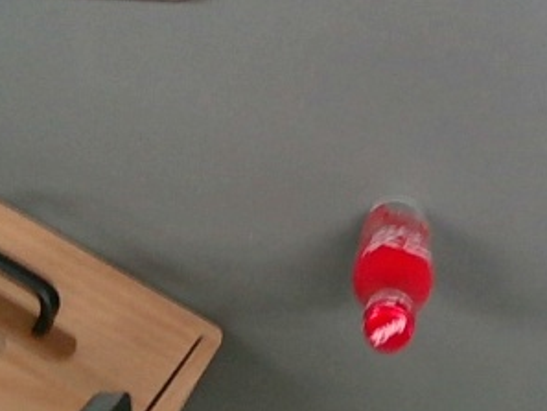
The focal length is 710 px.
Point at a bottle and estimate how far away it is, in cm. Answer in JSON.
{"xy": [393, 264], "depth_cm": 42.8}
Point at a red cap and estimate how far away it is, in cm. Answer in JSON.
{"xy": [389, 319], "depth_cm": 37.9}
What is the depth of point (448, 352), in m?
0.584
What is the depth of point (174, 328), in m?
0.533
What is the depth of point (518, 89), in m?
0.541
